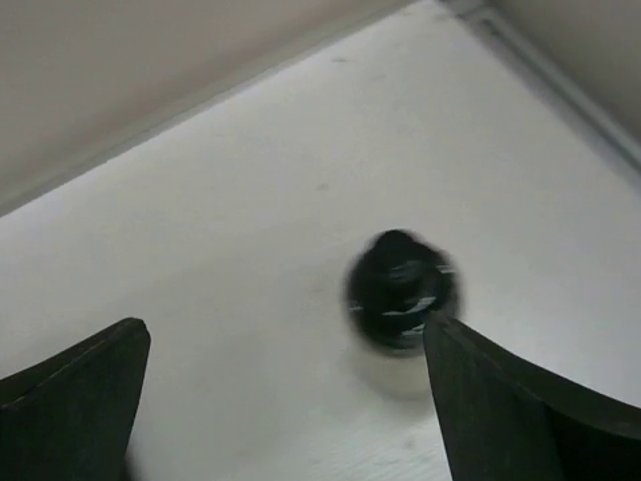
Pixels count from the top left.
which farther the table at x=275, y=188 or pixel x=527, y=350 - The table at x=275, y=188
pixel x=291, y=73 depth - 50.4 centimeters
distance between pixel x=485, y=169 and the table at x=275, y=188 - 16.8 centimeters
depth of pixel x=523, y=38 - 47.8 centimeters
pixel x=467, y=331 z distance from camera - 12.4 centimeters
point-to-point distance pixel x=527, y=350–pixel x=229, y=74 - 35.0 centimeters
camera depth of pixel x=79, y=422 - 10.1 centimeters
